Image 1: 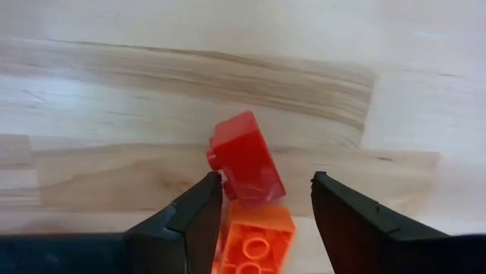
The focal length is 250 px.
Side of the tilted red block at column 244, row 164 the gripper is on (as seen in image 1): right
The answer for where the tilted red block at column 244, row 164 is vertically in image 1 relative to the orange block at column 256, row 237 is up.
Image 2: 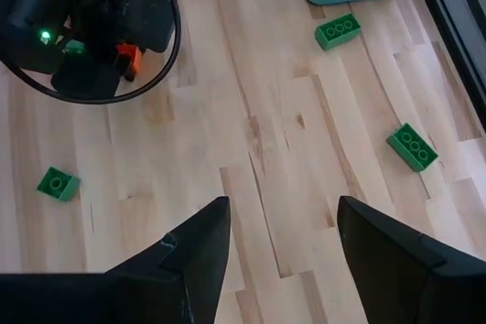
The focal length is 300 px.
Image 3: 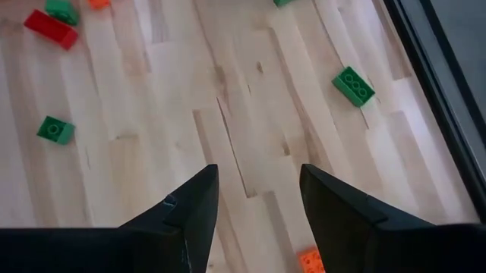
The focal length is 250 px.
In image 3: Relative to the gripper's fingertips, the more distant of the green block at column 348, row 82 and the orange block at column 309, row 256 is the green block.
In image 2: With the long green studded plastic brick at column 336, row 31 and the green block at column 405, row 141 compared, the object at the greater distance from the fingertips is the long green studded plastic brick.
